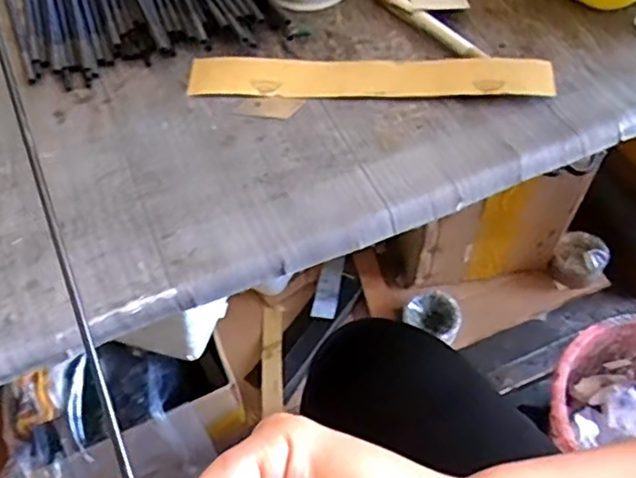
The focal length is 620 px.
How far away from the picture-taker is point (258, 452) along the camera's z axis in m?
0.209

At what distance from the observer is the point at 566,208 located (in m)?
0.955

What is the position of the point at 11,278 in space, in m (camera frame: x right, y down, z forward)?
(-0.165, 0.021, 0.331)

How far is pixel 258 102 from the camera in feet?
1.289

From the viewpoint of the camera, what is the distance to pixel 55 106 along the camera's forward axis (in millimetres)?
402

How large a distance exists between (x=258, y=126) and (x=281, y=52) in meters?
0.072

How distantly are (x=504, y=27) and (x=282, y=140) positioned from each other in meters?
0.178

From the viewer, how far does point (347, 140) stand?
0.372 metres

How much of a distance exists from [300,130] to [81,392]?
0.576 metres

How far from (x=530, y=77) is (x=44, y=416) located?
0.739 m

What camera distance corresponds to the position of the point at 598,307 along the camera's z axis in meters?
1.216

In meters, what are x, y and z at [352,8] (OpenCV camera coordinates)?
(0.024, -0.165, 0.442)

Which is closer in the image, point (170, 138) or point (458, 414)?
point (170, 138)

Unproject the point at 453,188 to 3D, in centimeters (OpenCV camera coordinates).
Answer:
(7.7, -2.8, 34.8)

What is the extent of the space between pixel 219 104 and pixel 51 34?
0.470ft

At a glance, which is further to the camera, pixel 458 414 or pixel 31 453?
pixel 31 453

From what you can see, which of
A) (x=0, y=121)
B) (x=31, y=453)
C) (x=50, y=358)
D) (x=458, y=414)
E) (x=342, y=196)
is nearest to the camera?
(x=50, y=358)

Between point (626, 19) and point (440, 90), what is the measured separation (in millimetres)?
155

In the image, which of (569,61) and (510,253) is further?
(510,253)

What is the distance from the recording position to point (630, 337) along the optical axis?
92.8cm

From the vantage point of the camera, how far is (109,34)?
0.427 metres

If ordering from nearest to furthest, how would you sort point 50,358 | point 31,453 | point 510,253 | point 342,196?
point 50,358 < point 342,196 < point 31,453 < point 510,253

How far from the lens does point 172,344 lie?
807 millimetres
